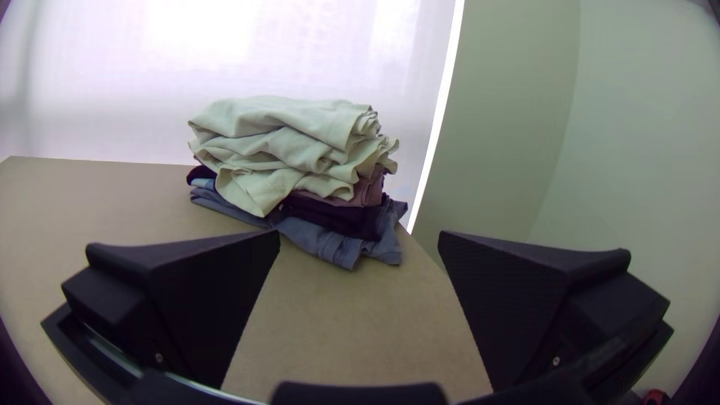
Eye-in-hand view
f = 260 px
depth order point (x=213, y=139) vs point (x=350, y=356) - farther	point (x=213, y=139)
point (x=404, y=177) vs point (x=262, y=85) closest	point (x=262, y=85)
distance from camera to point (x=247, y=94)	21.1 inches
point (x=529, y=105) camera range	32.7 inches
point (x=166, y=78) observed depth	17.4 inches
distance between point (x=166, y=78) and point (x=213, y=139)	12.1 inches
